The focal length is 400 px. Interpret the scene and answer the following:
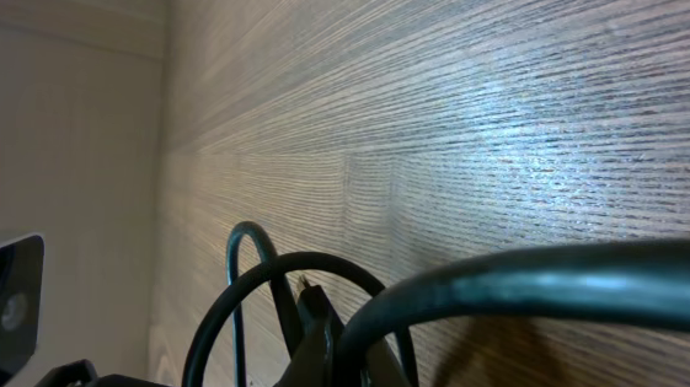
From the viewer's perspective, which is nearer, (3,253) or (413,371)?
(3,253)

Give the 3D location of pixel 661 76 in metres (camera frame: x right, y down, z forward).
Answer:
(0.073, -0.027, 0.090)

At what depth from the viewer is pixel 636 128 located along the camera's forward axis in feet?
0.308

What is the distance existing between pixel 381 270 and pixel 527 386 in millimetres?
72

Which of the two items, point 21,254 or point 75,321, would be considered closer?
point 21,254

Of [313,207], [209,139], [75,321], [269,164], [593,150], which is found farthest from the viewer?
[75,321]

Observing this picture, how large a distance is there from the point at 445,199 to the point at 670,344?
7.4 centimetres

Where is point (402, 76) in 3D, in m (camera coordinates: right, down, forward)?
(0.024, -0.049, 0.165)

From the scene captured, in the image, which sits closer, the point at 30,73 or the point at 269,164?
the point at 269,164

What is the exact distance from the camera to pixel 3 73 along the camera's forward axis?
1.936 ft

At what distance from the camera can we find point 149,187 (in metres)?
0.709

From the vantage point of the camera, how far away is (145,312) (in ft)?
2.363

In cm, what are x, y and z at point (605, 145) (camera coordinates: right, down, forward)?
(6.6, -1.2, 9.9)

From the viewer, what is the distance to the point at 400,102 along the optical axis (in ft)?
0.545

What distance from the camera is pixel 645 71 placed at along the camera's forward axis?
9.3cm

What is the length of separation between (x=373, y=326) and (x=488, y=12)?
0.111 meters

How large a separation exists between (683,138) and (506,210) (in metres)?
0.047

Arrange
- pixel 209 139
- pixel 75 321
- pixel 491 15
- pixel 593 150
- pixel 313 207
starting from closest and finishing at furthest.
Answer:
pixel 593 150
pixel 491 15
pixel 313 207
pixel 209 139
pixel 75 321

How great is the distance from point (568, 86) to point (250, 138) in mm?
248

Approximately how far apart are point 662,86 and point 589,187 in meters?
0.028

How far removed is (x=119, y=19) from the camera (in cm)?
66.6

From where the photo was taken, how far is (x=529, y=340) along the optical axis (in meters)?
0.115

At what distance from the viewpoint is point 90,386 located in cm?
13.2
